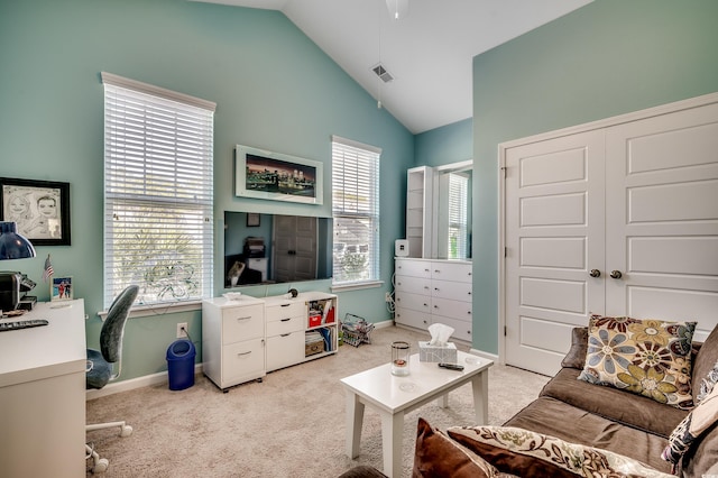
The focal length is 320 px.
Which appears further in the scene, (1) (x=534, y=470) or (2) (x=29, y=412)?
(2) (x=29, y=412)

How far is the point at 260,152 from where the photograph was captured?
325cm

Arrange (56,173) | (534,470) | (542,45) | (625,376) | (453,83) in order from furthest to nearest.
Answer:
(453,83), (542,45), (56,173), (625,376), (534,470)

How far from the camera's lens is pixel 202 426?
2.07 metres

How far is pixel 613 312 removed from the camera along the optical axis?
255 cm

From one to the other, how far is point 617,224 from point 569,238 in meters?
0.34

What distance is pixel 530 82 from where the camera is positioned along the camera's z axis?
9.69ft

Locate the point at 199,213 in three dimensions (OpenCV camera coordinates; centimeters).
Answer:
(-145, -23, 293)

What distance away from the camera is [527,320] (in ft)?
9.82

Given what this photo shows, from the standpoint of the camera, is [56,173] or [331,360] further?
[331,360]

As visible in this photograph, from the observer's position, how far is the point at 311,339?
10.8 feet

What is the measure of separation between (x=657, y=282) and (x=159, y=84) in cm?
419

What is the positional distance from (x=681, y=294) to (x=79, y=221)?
437cm

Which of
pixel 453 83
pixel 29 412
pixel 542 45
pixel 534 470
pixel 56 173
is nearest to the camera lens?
pixel 534 470

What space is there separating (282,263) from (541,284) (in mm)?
2484

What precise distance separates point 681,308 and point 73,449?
3.48 meters

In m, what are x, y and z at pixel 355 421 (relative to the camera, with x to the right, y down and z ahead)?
(-0.02, 0.98, 1.75)

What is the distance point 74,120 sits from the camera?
93.1 inches

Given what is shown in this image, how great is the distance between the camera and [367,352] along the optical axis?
11.4 ft

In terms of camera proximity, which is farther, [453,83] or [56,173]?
[453,83]

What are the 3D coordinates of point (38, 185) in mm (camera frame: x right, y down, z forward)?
(-2208, -367, 2232)

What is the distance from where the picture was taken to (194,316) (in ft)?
9.47

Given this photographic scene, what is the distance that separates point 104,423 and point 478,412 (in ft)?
7.46
